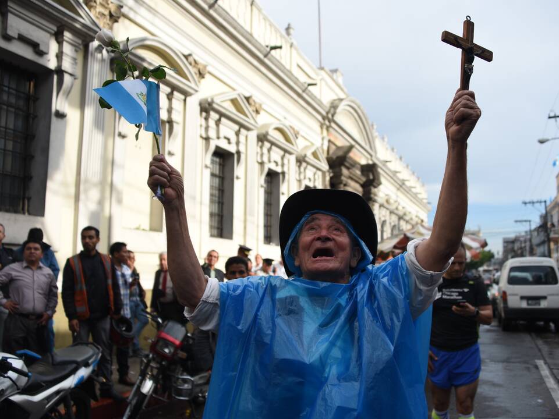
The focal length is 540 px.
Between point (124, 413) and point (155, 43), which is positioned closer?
point (124, 413)

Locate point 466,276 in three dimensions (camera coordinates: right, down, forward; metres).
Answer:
(1.81, 0.64, 5.23)

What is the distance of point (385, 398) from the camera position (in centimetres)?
199

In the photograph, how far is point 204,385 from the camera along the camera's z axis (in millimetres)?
6002

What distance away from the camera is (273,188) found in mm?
16831

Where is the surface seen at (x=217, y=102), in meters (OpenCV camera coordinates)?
(-1.44, -2.49, 12.60)

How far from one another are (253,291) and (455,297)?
127 inches

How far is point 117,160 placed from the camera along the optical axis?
9.56 m

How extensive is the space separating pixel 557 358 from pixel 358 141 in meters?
16.3

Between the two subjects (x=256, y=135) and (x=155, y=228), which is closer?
(x=155, y=228)

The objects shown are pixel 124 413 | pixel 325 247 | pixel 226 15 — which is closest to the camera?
pixel 325 247

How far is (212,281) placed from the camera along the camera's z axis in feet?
7.58

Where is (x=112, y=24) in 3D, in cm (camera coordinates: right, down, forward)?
(-292, -325, 954)

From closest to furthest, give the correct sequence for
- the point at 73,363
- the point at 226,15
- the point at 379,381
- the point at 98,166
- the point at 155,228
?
the point at 379,381, the point at 73,363, the point at 98,166, the point at 155,228, the point at 226,15

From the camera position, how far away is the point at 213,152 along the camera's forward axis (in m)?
13.5

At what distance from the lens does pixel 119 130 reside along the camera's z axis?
9556mm

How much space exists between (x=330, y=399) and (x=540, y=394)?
261 inches

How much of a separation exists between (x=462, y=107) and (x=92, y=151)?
25.9 feet

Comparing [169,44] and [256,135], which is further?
[256,135]

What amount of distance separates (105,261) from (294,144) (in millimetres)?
11153

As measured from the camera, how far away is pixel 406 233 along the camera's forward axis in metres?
18.0

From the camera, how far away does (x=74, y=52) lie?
8608 millimetres

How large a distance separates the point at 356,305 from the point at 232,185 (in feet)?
38.7
